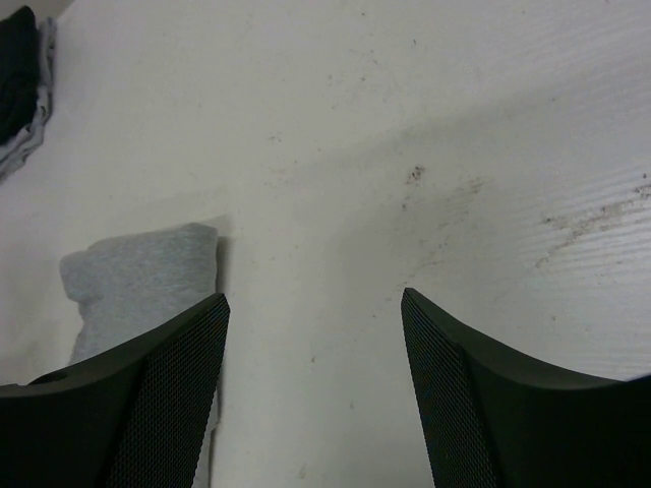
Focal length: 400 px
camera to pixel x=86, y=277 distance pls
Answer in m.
0.327 m

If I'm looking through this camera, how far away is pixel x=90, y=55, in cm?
51.6 cm

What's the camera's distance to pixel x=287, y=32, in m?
0.293 m

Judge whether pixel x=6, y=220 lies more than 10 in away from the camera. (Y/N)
Y

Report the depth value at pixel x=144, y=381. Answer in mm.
82 mm

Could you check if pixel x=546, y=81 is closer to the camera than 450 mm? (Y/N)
Y

